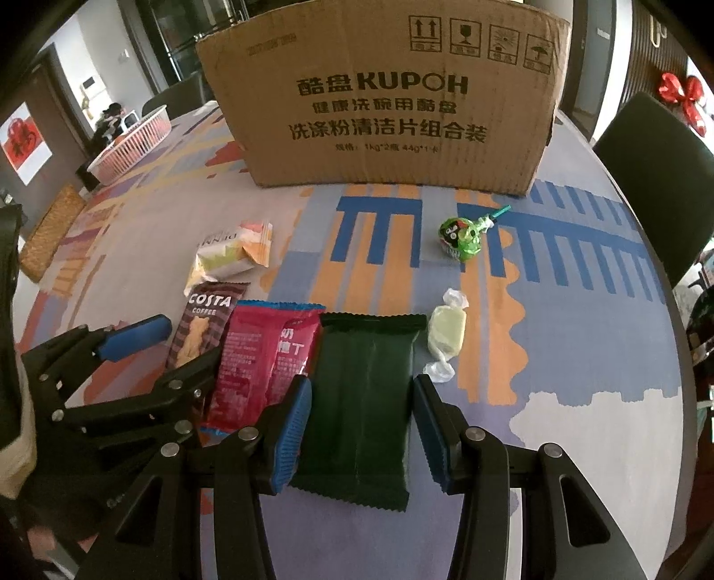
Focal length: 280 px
true distance point (255,360) to point (281,474) ... 3 inches
point (571,298)-point (442,188) closer to camera ... point (571,298)
point (471,281) distance from viewpoint ... 6 inches
